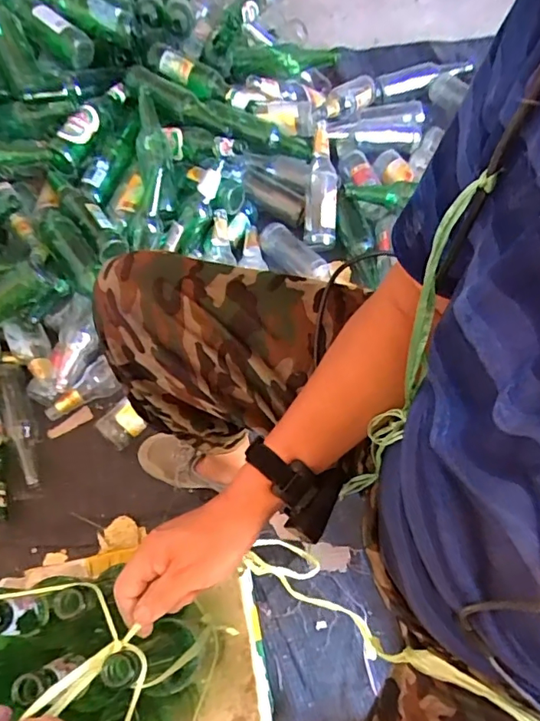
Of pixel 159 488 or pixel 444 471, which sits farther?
pixel 159 488

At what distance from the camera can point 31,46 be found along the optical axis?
1207 mm

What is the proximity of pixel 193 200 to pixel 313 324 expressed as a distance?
2.367 ft

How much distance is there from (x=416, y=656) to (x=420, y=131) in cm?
128.2

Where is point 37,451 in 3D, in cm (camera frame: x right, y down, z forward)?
(-44.1, 17.7, 100.6)

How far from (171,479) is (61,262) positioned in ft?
1.600

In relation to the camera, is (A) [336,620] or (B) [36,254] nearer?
(A) [336,620]

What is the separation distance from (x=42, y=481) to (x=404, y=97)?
131.4 centimetres

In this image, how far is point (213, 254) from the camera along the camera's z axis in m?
1.156

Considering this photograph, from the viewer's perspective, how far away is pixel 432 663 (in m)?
0.405

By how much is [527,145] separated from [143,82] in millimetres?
1162

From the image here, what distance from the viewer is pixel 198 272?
0.506 metres

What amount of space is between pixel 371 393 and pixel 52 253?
0.876 metres

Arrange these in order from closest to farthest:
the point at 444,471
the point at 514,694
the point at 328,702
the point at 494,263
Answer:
1. the point at 494,263
2. the point at 444,471
3. the point at 514,694
4. the point at 328,702

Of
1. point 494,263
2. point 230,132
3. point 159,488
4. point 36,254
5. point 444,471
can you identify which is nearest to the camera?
point 494,263

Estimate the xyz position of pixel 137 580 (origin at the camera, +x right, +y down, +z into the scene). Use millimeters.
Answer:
(-111, 185, 426)

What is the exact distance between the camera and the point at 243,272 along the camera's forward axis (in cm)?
51.6

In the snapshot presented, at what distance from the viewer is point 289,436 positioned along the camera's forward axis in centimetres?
44.0

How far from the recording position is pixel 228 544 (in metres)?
0.413

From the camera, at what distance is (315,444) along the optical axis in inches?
17.49

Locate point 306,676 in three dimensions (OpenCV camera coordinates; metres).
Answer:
(0.059, 0.509, 0.784)

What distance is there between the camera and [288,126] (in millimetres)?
1297

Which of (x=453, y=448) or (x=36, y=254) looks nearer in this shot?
(x=453, y=448)
